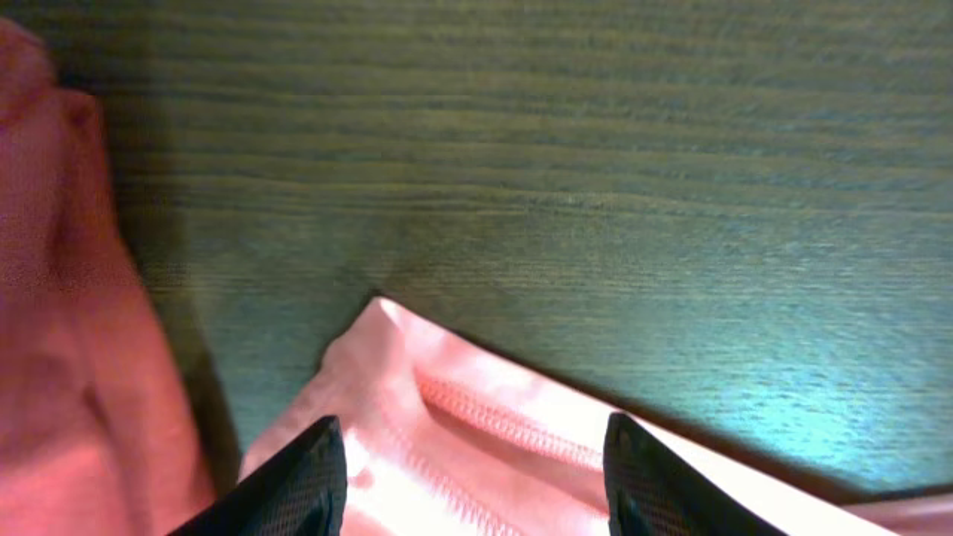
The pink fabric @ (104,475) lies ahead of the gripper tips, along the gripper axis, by 0.016 metres.
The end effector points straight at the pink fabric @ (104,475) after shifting 0.095 metres to the left and 0.030 metres down.
